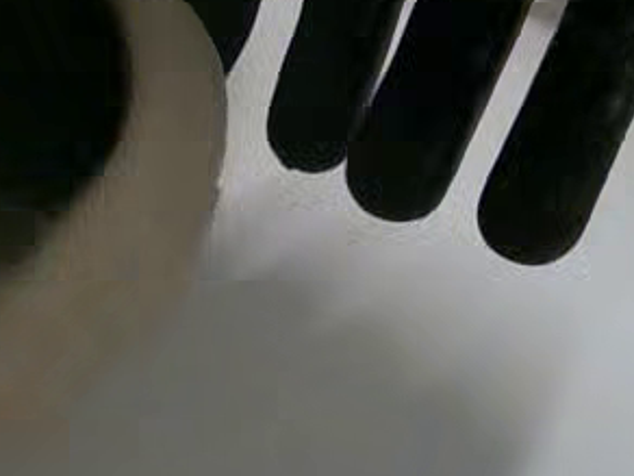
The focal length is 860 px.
the spot at pixel <626, 337> observed depth:
31.9 centimeters
range to the spot at pixel <630, 368>:
30.8 centimeters
the spot at pixel <596, 346> distance from lens:
31.2 centimeters
the spot at pixel <600, 290> camera depth:
33.6 centimeters
camera-to-spot at pixel <632, 320> distance:
32.8 centimeters
Euclidean distance the spot at pixel <626, 337> to the spot at pixel <600, 290>:
2.4 centimeters
